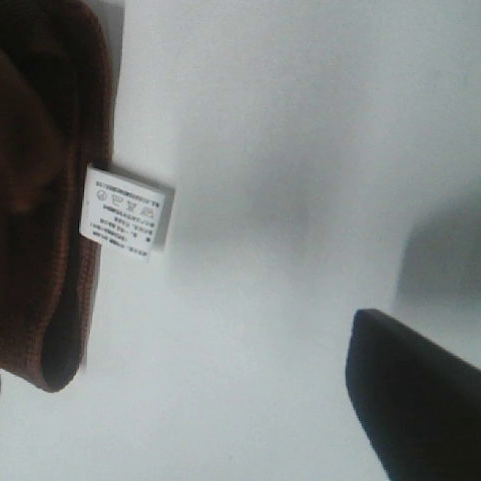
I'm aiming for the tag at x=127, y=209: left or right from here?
left
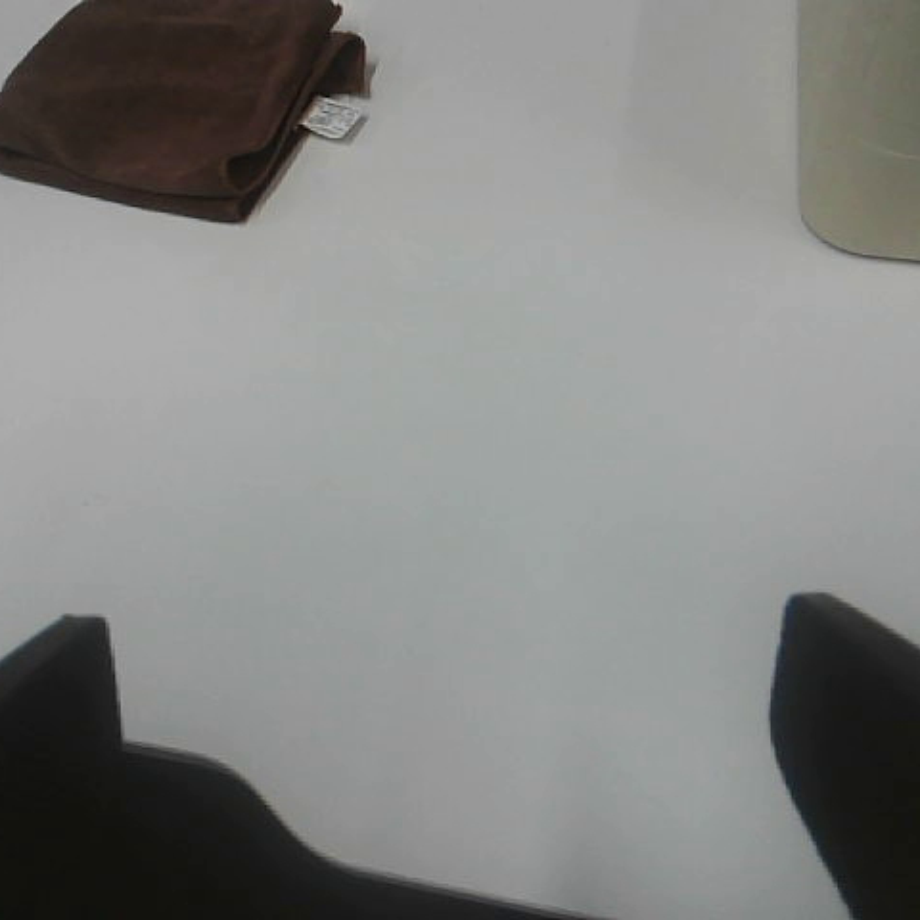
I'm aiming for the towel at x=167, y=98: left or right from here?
left
